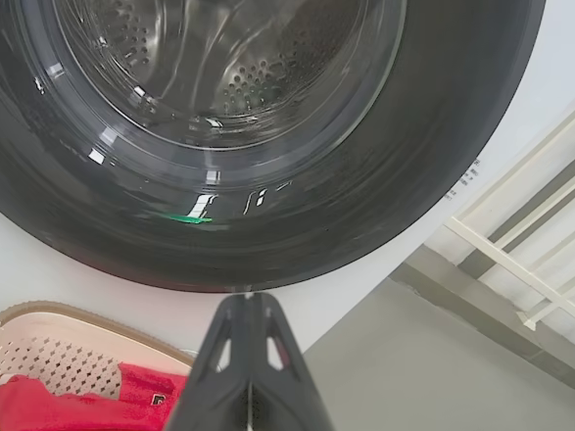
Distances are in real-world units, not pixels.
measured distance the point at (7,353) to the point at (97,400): 11.5 cm.
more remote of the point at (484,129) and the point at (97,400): The point at (97,400).
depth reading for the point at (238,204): 46.8 cm.
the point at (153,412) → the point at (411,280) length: 127.9 cm.
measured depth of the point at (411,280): 165.1 cm.
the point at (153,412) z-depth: 50.9 cm.
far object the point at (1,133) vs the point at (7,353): The point at (7,353).
